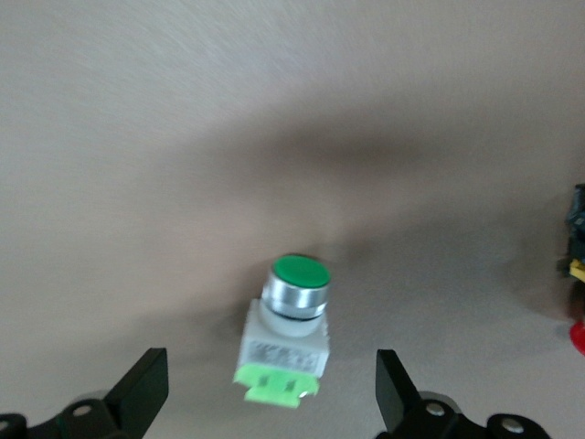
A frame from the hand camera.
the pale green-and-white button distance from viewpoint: 145 millimeters.
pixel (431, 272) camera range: 169 millimeters.
